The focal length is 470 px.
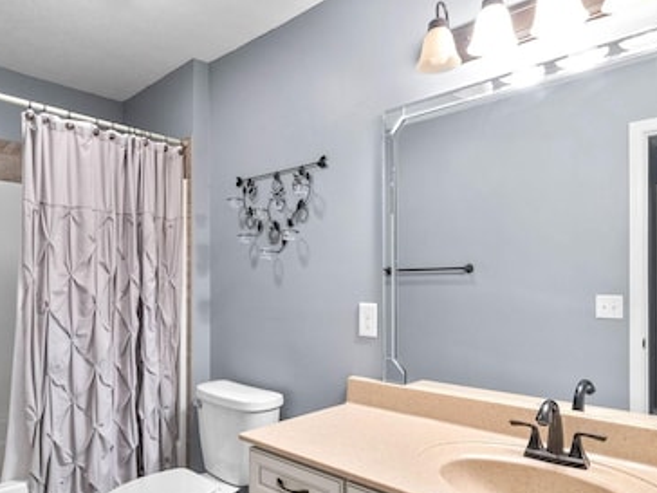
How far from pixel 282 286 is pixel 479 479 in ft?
4.23

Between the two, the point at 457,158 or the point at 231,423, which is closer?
the point at 457,158

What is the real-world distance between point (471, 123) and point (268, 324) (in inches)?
50.9

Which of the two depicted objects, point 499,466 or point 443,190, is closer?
point 499,466

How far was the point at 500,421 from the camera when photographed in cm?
136

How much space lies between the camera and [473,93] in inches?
64.3

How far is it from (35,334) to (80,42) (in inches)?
59.2

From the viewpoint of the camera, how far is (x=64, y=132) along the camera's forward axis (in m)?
2.12

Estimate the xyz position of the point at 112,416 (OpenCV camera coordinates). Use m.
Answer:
(-1.00, 0.80, 2.13)

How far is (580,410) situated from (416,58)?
1.33 meters

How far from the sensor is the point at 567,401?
1.34 metres

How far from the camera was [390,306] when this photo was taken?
71.3 inches

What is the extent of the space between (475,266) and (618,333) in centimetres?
45

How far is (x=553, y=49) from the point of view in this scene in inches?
59.5

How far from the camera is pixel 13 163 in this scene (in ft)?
9.13

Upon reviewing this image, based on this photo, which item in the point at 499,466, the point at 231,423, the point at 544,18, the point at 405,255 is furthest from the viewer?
the point at 231,423

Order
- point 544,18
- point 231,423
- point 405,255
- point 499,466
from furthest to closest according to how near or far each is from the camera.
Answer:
1. point 231,423
2. point 405,255
3. point 544,18
4. point 499,466

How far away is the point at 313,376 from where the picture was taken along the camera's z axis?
81.9 inches

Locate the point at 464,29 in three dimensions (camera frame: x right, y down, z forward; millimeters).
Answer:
(465, -730, 1692)

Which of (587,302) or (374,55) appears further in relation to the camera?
(374,55)

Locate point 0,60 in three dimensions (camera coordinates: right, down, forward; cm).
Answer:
(-180, -101, 267)

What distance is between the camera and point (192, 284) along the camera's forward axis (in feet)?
8.45

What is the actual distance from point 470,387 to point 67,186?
1872 mm
